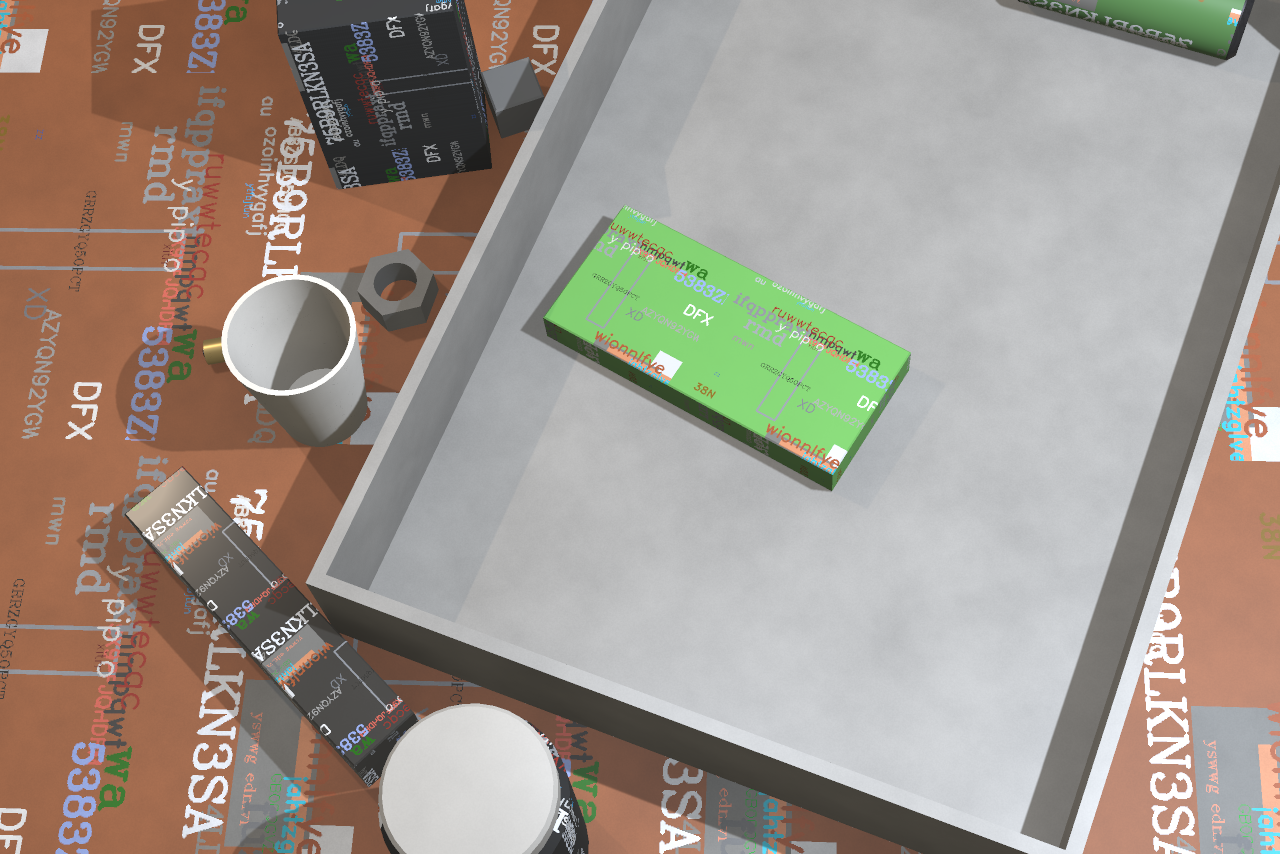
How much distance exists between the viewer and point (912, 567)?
108.1cm

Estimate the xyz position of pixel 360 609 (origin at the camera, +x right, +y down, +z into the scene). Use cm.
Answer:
(-14.1, 9.2, 102.7)

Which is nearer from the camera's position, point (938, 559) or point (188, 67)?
point (938, 559)

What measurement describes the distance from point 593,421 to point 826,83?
0.257m

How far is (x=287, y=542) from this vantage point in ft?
3.655

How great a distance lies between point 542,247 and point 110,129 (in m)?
0.282

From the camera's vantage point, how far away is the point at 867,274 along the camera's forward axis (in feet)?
3.794

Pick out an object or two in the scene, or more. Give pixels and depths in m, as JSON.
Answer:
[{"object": "nut", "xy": [393, 272], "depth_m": 1.169}]

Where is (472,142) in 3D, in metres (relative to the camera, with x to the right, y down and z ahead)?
(-0.097, -0.165, 1.177)

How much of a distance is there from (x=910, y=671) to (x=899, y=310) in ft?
0.695

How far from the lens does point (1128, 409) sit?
111.1 cm

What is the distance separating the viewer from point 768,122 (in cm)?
120.3

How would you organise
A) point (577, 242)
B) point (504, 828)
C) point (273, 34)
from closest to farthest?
point (504, 828)
point (577, 242)
point (273, 34)

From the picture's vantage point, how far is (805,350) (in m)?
1.112

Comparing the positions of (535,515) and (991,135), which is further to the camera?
(991,135)

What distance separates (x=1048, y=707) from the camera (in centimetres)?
104.5

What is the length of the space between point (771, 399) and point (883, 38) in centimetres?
26.1

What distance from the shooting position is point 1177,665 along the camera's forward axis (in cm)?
105.3
